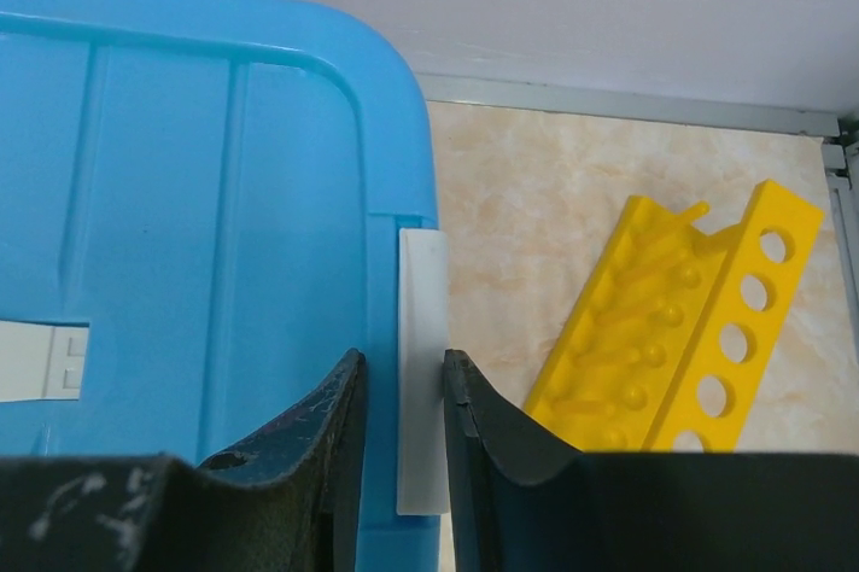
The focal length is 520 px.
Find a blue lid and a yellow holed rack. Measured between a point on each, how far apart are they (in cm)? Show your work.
Blue lid: pixel (171, 161), depth ~ 17.1 cm
Yellow holed rack: pixel (637, 354), depth ~ 33.5 cm
Gap in the image plane ~ 23.7 cm
Depth gap = 33.5 - 17.1 = 16.4 cm
Straight-line distance = sqrt(gap in the image plane**2 + depth gap**2) = sqrt(23.7**2 + 16.4**2) = 28.8 cm
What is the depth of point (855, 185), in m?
0.45
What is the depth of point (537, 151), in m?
0.38
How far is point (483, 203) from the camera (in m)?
0.36
